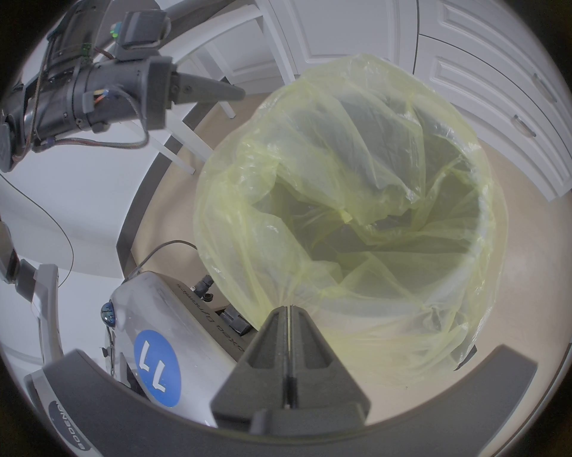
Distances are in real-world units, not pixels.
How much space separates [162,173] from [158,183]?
64mm

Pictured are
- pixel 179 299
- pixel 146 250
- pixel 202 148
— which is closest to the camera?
pixel 179 299

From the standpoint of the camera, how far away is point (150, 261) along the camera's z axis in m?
0.542

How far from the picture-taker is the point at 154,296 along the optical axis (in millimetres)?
155

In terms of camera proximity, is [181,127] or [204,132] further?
[204,132]

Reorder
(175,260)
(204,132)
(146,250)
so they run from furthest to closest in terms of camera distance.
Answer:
(204,132) → (146,250) → (175,260)

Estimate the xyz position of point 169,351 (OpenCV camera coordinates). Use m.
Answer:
(-0.122, 0.129, 0.110)

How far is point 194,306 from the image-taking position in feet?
0.591

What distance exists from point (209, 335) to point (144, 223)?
0.857 m

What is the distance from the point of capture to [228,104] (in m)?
0.559

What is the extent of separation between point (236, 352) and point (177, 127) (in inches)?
13.20

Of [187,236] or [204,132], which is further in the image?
[204,132]

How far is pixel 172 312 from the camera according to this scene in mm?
146

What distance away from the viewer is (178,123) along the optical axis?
0.192 metres

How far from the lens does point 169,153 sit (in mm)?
461

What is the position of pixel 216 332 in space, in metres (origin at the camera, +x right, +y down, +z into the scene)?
(-0.083, 0.125, 0.154)

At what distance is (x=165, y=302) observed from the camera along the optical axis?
0.155 metres

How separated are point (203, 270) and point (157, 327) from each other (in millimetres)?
323

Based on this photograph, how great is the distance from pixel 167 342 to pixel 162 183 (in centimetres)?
86.8

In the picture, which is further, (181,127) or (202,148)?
(202,148)

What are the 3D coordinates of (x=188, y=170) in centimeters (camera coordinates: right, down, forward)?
(-41.2, -24.5, 56.0)

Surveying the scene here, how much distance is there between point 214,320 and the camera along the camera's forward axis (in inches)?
7.05

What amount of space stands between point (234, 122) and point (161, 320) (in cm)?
75.5
